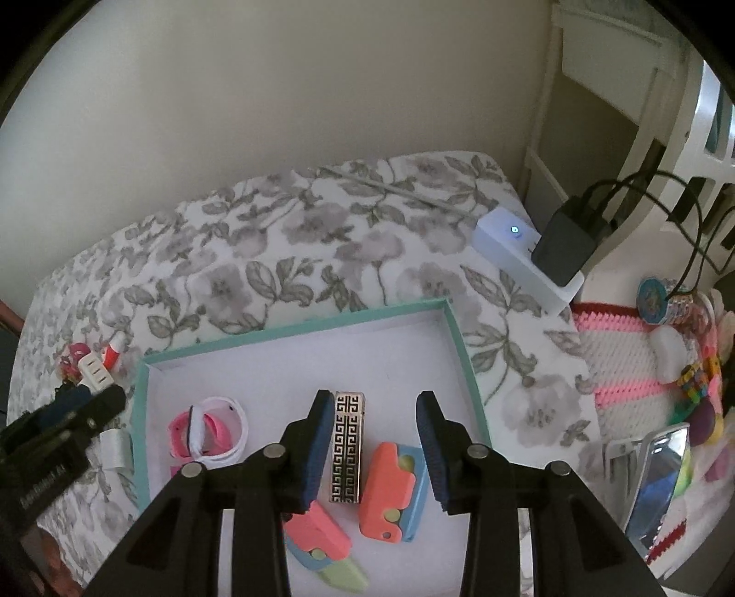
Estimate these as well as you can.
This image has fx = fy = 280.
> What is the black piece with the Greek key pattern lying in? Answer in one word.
Tray
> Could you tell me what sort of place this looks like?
It looks like a corner of someone's home, with a plain pale wall behind a surface covered in grey floral fabric. A white block with a blue light and a black adapter sits near white furniture on the right. There is also a colourful jumble of small things at the right edge.
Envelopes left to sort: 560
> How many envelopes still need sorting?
There are 560 envelopes left to sort.
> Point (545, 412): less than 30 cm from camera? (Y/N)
Y
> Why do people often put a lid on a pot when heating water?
A lid keeps the heat in, so the water boils sooner.
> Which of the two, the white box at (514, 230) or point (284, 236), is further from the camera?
point (284, 236)
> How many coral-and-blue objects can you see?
I can see two of them.
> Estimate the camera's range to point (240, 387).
21.8 cm
